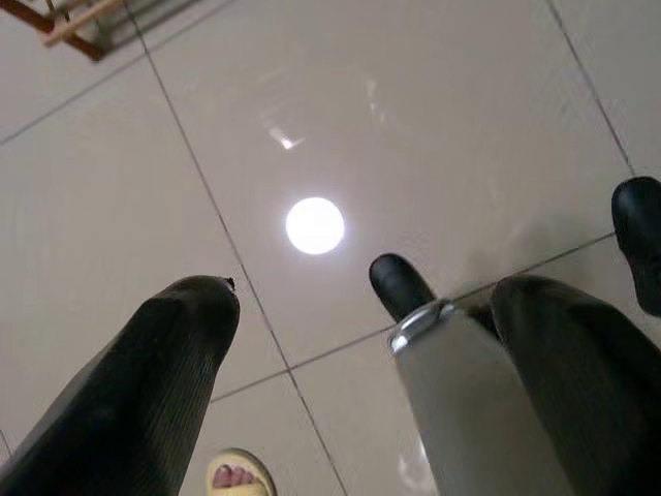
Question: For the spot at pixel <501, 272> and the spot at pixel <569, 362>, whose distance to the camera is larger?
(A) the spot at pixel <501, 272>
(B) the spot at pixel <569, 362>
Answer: A

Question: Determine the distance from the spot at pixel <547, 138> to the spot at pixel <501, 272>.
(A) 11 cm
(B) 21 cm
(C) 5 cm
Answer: B

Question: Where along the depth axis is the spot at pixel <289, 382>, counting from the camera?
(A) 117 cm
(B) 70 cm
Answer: B

